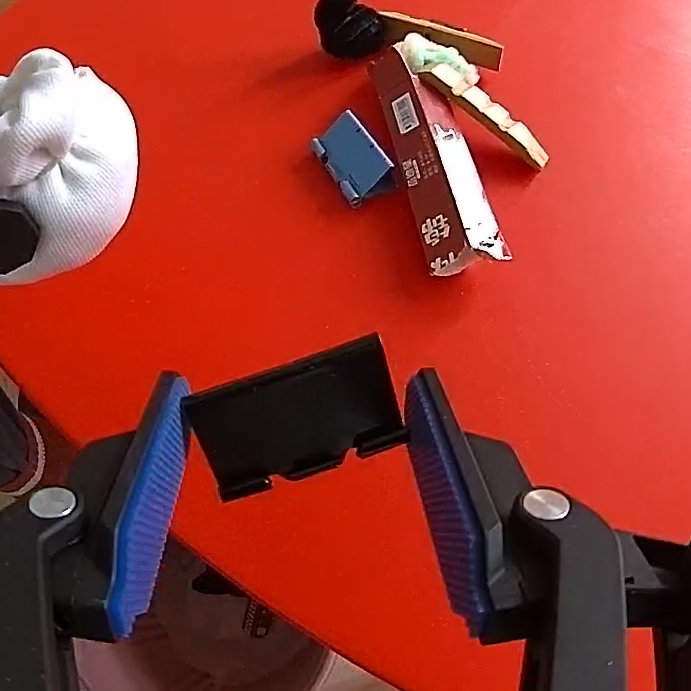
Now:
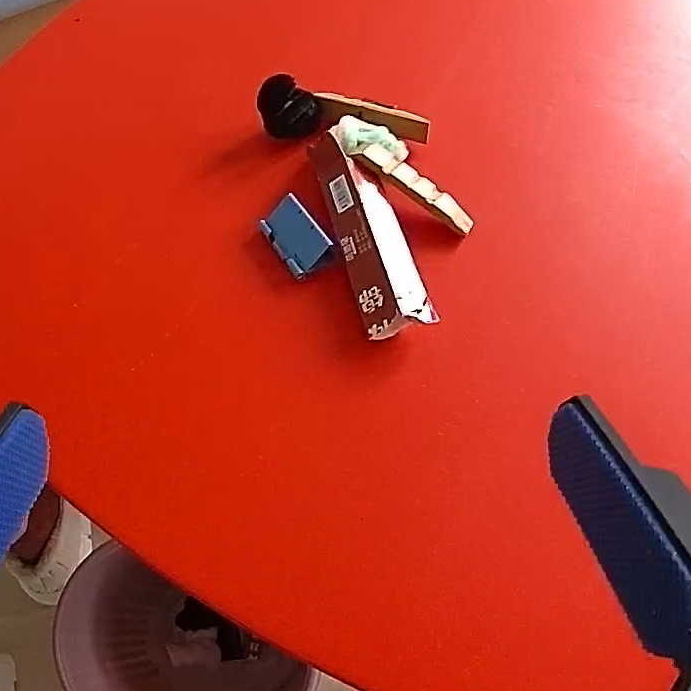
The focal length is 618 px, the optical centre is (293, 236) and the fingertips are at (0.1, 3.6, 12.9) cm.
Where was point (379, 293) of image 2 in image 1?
[445, 223]
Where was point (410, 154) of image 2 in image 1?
[481, 79]
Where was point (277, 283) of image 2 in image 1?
[329, 208]
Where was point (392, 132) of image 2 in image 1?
[462, 55]
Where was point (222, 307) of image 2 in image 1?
[264, 233]
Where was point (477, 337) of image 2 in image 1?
[553, 280]
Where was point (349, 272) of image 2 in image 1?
[411, 199]
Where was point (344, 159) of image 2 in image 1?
[409, 77]
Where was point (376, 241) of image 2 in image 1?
[443, 165]
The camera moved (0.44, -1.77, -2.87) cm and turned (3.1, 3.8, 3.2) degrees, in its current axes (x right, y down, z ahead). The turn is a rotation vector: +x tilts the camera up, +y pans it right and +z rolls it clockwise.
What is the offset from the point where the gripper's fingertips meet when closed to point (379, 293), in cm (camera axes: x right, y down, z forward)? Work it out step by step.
Match in image 1: (445, 223)
Lens distortion: small
Without the rotation = (445, 223) rotated by (-3.1, -3.8, -3.2) degrees = (402, 249)
Disparity in y = 249 - 293 = -44 px
Pixels from centre = 249 - 236 = 13 px
Depth = (focal length * move down - pixels from centre * move ahead) / disparity = (618 * (-1.77) - 13 * (-2.87)) / (-44) = (-1093.86 - (-37.31)) / (-44) = -1056.55 / (-44) = 24.0 cm
Right of the camera = (x - centre x) * depth / focal length = (379 - 293) * 24.0 / 618 = 3.3 cm
Down from the camera = (y - centre y) * depth / focal length = (293 - 236) * 24.0 / 618 = 2.2 cm
Offset = (right, down, depth) - fingertips = (3.3, 2.2, 24.0) - (0.1, 3.6, 12.9) = (3.2, -1.4, 11.1) cm
If I closed now, would that point be between the fingertips? no
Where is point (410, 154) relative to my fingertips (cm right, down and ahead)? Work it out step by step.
Match in image 1: (481, 79)
Lens distortion: too large to triangulate
Depth ≈ 28.6 cm
Right of the camera = (x - centre x) * depth / focal length = (410 - 293) * 28.6 / 618 = 5.4 cm
Down from the camera = (y - centre y) * depth / focal length = (154 - 236) * 28.6 / 618 = -3.8 cm
Offset = (right, down, depth) - fingertips = (5.4, -3.8, 28.6) - (0.1, 3.6, 12.9) = (5.3, -7.4, 15.7) cm
If I closed now, would that point be between the fingertips? no
